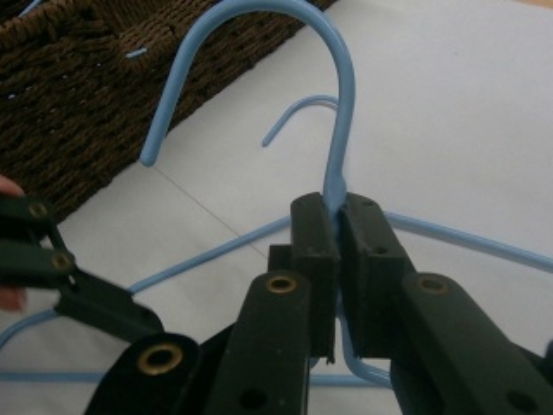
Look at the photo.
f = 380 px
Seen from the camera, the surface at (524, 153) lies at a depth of 21.9 cm.
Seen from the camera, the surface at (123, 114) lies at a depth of 26.7 cm.
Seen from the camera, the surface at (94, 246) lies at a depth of 25.2 cm.
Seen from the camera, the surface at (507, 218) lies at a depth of 19.9 cm.
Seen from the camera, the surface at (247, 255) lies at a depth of 22.3 cm.
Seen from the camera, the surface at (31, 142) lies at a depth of 23.3 cm.
